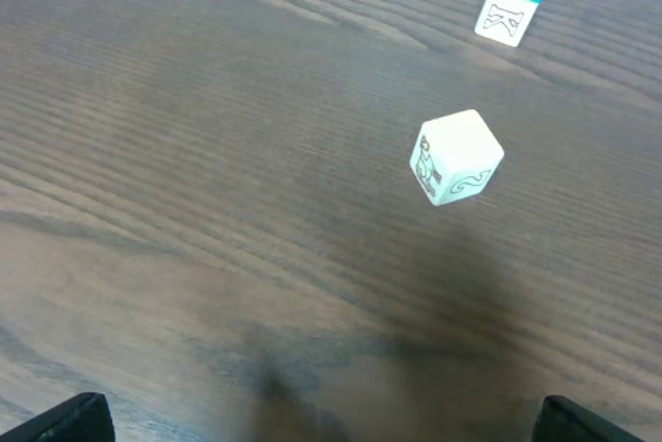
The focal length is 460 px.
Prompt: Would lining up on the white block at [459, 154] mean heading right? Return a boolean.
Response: True

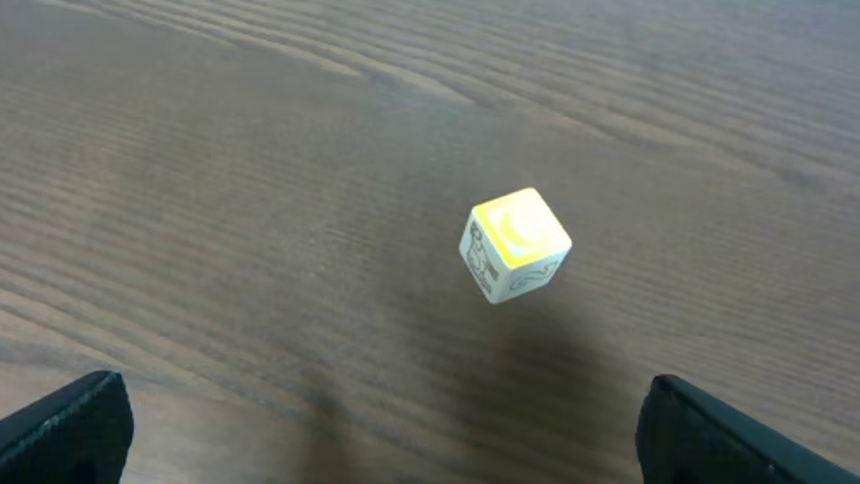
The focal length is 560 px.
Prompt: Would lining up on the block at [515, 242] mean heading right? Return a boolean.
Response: True

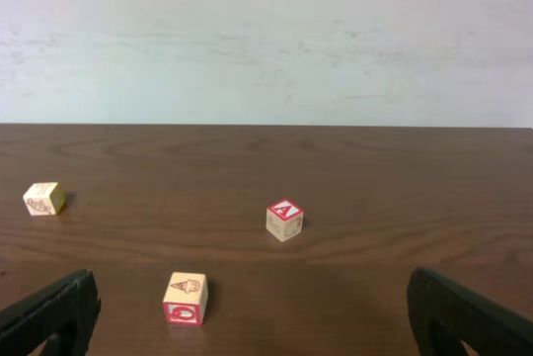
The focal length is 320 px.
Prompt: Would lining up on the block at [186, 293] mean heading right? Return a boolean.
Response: False

